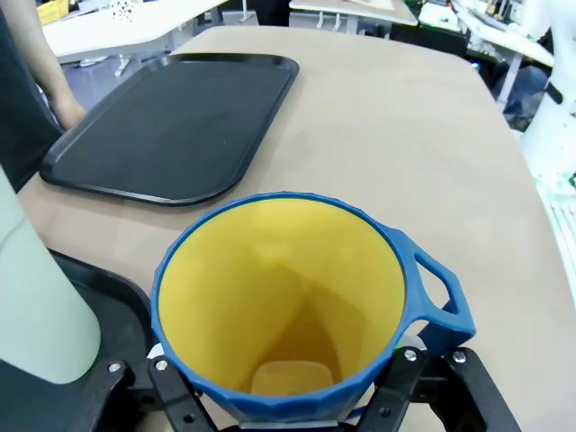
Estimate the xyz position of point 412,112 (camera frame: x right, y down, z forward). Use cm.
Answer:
(16.7, -14.6, 39.5)

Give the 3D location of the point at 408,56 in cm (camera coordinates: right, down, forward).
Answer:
(23.6, -32.3, 54.8)

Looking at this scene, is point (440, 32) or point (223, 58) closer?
point (223, 58)

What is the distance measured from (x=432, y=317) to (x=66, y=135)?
44.2cm

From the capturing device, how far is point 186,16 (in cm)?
81.9

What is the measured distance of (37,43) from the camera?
1.150 ft

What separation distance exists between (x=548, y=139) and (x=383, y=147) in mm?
412

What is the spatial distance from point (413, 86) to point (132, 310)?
476mm

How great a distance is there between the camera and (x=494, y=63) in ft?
6.09

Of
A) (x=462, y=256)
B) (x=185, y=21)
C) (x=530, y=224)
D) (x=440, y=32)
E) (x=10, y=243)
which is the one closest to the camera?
(x=10, y=243)

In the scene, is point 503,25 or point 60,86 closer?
point 60,86

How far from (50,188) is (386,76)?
0.50 metres

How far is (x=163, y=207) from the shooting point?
0.909 feet

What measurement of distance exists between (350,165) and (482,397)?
26.7cm

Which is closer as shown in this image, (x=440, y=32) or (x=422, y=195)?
(x=422, y=195)

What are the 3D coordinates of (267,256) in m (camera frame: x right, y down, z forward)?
(-0.008, 0.015, 0.140)

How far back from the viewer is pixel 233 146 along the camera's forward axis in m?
0.33

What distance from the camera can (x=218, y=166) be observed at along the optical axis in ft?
1.01

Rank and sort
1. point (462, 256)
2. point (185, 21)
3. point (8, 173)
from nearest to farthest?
point (462, 256) → point (8, 173) → point (185, 21)

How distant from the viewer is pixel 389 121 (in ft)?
1.23

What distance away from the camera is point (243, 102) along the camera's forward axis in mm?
393

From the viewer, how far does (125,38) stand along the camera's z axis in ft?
2.32

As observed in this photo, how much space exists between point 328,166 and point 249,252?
0.20 metres
